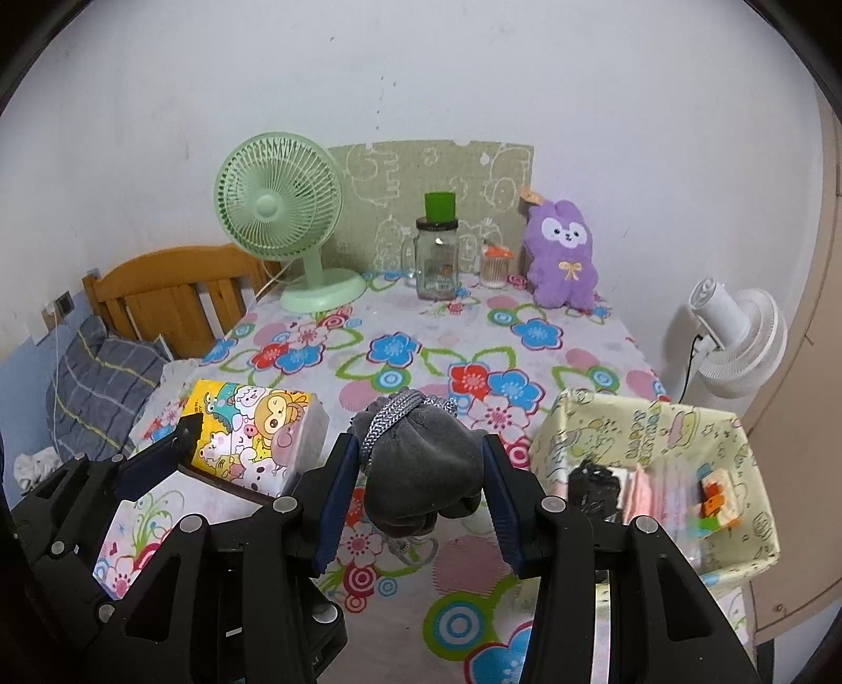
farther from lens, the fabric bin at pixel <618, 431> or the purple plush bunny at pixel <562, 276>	the purple plush bunny
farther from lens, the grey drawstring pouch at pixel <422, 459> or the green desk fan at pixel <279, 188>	the green desk fan
